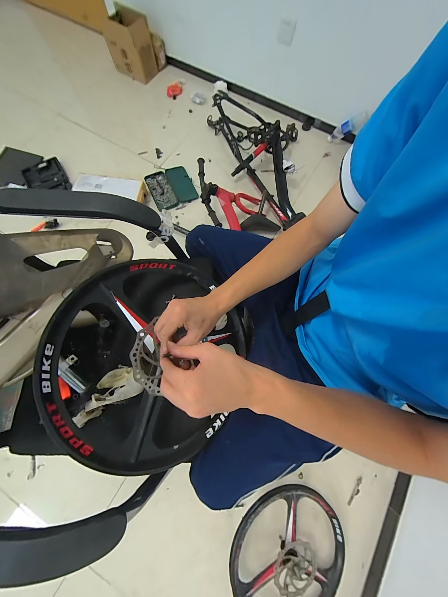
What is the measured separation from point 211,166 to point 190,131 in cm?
31.3

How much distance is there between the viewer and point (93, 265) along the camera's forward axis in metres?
0.434

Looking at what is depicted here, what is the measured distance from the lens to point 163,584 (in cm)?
72.4

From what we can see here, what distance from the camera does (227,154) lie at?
1.303 m

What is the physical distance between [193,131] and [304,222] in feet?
4.531

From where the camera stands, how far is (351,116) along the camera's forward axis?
1199 millimetres

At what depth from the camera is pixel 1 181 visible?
1.094 meters

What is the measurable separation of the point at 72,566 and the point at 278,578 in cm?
81.1

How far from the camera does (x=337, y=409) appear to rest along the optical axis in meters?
0.244

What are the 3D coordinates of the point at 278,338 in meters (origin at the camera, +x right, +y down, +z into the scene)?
(0.126, 0.094, 0.470)

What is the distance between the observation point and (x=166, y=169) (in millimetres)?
1176

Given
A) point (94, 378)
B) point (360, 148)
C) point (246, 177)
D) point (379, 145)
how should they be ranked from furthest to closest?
point (246, 177) → point (94, 378) → point (360, 148) → point (379, 145)

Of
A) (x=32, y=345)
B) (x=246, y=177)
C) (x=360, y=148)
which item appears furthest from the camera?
(x=246, y=177)

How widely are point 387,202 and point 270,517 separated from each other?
1.124m

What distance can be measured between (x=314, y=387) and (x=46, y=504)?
1161 millimetres

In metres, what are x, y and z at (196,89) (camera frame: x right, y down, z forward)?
(-0.181, -1.391, 1.352)

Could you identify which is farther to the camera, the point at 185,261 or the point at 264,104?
the point at 264,104

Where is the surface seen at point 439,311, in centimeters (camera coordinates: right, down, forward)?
(21.3, 1.3, 20.1)

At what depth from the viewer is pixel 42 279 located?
0.376 metres

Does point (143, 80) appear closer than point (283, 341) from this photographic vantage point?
No

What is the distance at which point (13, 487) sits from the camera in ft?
2.523

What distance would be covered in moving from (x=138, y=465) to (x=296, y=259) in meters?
0.463

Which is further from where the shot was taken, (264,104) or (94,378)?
(264,104)
